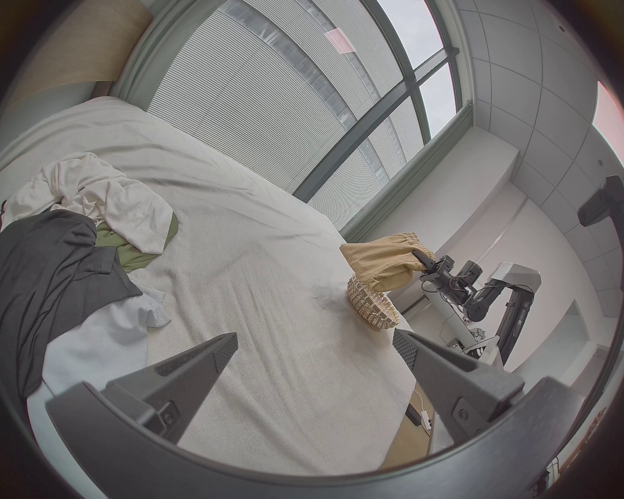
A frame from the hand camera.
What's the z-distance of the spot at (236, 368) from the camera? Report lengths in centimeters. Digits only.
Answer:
20.5
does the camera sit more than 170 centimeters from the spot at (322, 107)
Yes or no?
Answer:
No.
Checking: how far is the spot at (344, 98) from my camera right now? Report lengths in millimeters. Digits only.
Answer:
1058
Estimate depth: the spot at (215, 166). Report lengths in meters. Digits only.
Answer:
0.654
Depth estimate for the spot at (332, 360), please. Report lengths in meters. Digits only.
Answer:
0.347
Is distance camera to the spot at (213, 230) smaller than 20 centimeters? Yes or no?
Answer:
No.
